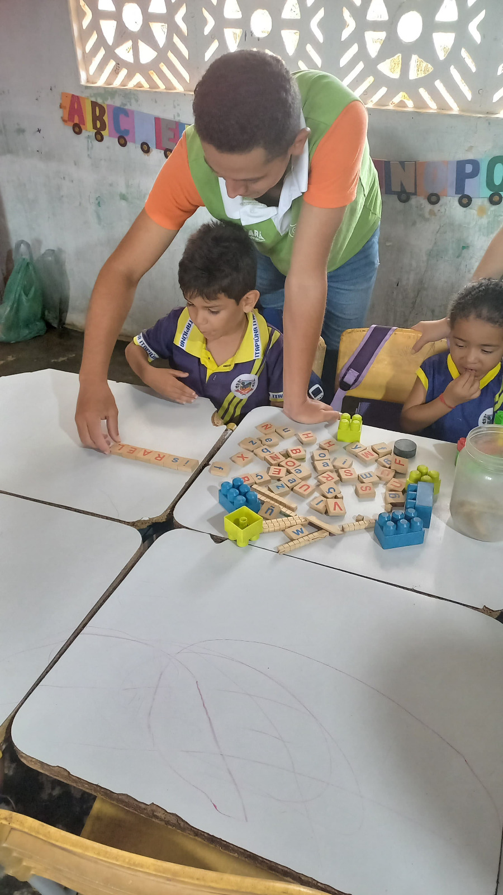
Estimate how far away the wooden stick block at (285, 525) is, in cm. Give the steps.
Opposite edges: (262, 527), (307, 520)
Real size ~ 8.2 cm
Apparent size = sqrt((307 - 262)**2 + (527 - 520)**2) = 46 px
Focal length ~ 630 px
Depth = focal length * real size / apparent size = 630 * 8.2 / 46 = 112.3 cm
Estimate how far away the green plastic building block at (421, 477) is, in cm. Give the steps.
Opposite edges: (409, 474), (440, 483)
Real size ~ 6.4 cm
Apparent size = sqrt((440 - 409)**2 + (483 - 474)**2) = 32 px
Depth = focal length * real size / apparent size = 630 * 6.4 / 32 = 126.0 cm
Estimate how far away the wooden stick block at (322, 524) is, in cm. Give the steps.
Opposite edges: (306, 518), (343, 533)
Real size ~ 7.1 cm
Apparent size = sqrt((343 - 306)**2 + (533 - 518)**2) = 40 px
Depth = focal length * real size / apparent size = 630 * 7.1 / 40 = 111.8 cm
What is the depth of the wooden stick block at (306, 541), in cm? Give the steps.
Opposite edges: (277, 551), (327, 531)
Real size ~ 9.4 cm
Apparent size = sqrt((327 - 277)**2 + (551 - 531)**2) = 54 px
Depth = focal length * real size / apparent size = 630 * 9.4 / 54 = 109.7 cm
